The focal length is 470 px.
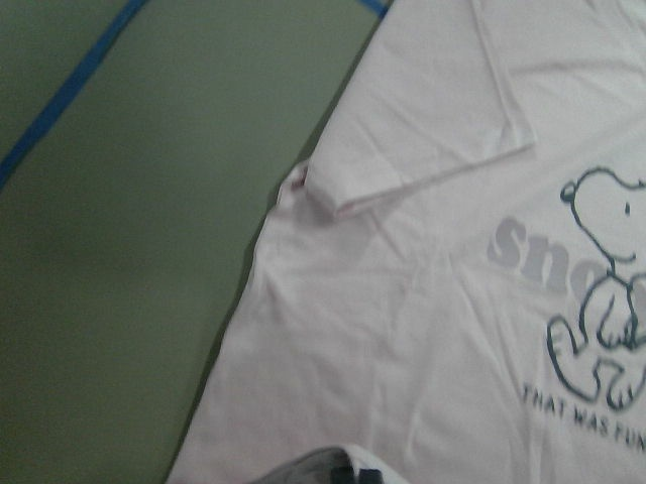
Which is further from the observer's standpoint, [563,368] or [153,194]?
[563,368]

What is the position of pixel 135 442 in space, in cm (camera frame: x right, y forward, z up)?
(-10.8, 27.0, -11.4)

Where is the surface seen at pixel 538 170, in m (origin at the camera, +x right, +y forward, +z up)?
(0.161, 0.351, 0.055)

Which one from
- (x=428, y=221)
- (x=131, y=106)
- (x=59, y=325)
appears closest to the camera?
(x=59, y=325)

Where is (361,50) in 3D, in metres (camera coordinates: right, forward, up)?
(0.027, 0.330, 0.136)

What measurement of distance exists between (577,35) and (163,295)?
37.0 centimetres

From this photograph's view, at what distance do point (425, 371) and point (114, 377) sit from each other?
19.1cm

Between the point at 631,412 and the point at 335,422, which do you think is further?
the point at 631,412

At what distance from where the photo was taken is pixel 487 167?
0.340 metres

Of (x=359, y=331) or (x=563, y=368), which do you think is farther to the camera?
(x=563, y=368)

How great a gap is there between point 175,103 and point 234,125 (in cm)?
3.9

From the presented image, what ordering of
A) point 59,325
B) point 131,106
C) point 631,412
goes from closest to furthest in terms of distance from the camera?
1. point 59,325
2. point 131,106
3. point 631,412

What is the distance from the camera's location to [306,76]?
31.8cm

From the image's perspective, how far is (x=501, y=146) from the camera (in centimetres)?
34.5

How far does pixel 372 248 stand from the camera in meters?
0.314

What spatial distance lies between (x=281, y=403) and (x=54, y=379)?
13.0 cm

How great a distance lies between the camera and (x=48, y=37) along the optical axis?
0.281 metres

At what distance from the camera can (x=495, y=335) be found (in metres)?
0.323

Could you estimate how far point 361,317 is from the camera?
304 mm

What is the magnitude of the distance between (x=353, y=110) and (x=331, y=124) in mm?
20

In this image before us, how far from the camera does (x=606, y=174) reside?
367 mm

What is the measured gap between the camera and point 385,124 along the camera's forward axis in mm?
327

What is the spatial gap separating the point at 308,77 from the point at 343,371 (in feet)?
0.643
